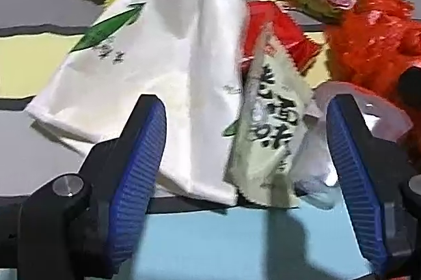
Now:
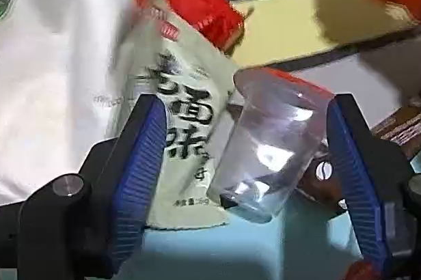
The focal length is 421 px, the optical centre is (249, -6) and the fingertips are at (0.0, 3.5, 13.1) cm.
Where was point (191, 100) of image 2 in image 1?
[282, 105]
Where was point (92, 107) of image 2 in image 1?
[222, 98]
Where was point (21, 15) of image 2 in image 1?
[148, 21]
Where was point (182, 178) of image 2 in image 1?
[269, 165]
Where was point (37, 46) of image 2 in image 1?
[161, 48]
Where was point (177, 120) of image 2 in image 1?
[271, 119]
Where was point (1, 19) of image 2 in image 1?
[131, 23]
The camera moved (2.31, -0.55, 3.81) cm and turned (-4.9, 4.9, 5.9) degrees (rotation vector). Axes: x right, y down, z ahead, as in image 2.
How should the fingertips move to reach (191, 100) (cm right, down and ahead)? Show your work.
Same point in image 1: (282, 105)
Lens distortion: small
Without the rotation = (282, 105) rotated by (4.9, -4.9, -5.9) degrees = (255, 65)
Disparity in x = 255 - 191 = 64 px
Pixels from centre = 255 - 249 = 6 px
Depth = (focal length * move right - pixels from centre * move ahead) / disparity = (421 * 2.31 - 6 * 3.81) / 64 = (972.51 - 22.86) / 64 = 949.65 / 64 = 14.8 cm
Right of the camera = (x - centre x) * depth / focal length = (191 - 249) * 14.8 / 421 = -2.0 cm
Down from the camera = (y - centre y) * depth / focal length = (100 - (-6)) * 14.8 / 421 = 3.7 cm
Offset = (right, down, depth) - fingertips = (-2.0, 3.7, 14.8) - (0.0, 3.5, 13.1) = (-2.0, 0.2, 1.7) cm
Between the fingers? no
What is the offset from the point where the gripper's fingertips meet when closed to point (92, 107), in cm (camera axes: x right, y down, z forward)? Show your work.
Same point in image 1: (222, 98)
Lens distortion: too large to triangulate
Depth ~ 11.7 cm
Right of the camera ~ -4.7 cm
Down from the camera ~ 3.4 cm
Offset = (right, down, depth) - fingertips = (-4.7, 3.4, 11.7) - (0.0, 3.5, 13.1) = (-4.7, -0.1, -1.4) cm
Between the fingers? maybe
